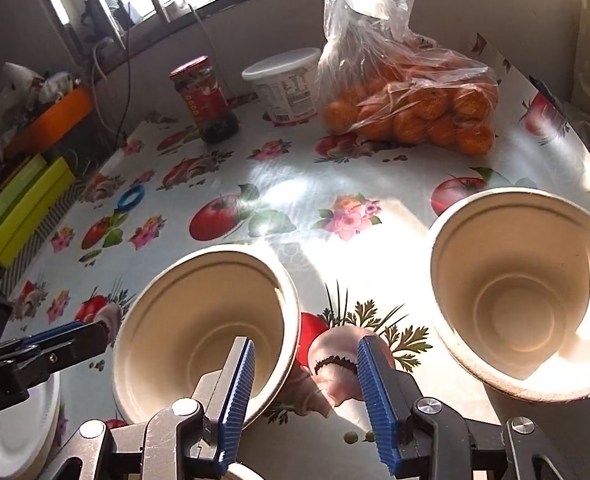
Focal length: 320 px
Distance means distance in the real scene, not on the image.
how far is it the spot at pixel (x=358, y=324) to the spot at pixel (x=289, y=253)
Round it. approx. 4 inches
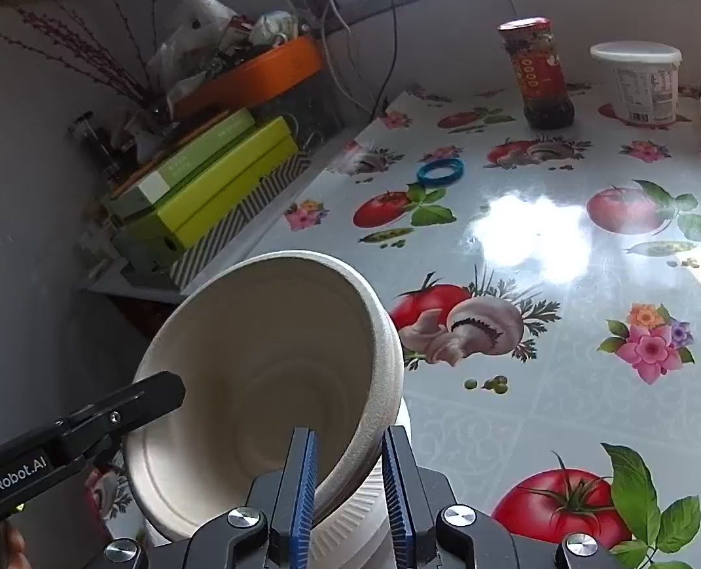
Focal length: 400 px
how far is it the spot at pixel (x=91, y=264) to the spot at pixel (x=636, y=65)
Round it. approx. 47 inches
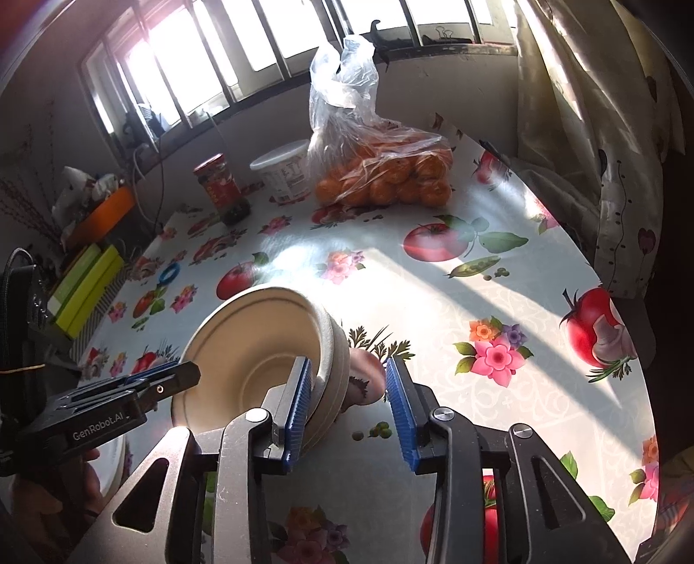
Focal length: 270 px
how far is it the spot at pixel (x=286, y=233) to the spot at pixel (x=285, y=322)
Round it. approx. 9 inches
